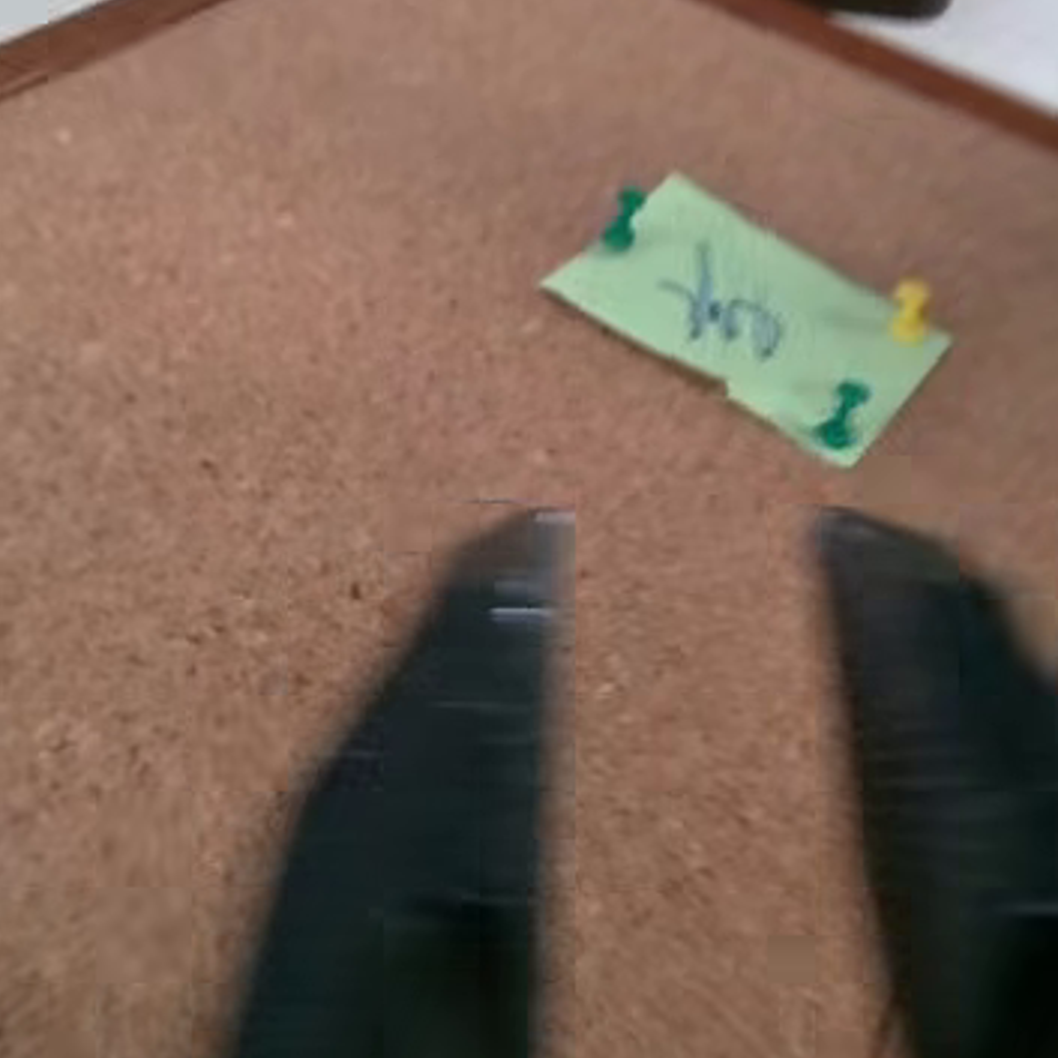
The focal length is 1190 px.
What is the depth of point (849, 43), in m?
0.347
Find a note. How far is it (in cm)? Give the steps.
Position in the image: (711, 289)
Endpoints: (632, 242), (900, 406)
Size in pixels = sqrt((900 - 632)^2 + (406 - 242)^2) = 314 px
Physical size ≈ 7.1 cm
Distance from the camera = focal length * physical size / size in pixels = 1190 * 7.1 / 314 = 26.9 cm
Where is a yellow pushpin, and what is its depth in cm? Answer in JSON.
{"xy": [912, 298], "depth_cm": 25.5}
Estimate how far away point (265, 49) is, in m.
0.312
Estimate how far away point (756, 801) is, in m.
0.181
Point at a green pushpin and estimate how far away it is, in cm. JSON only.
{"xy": [837, 433], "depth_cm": 23.3}
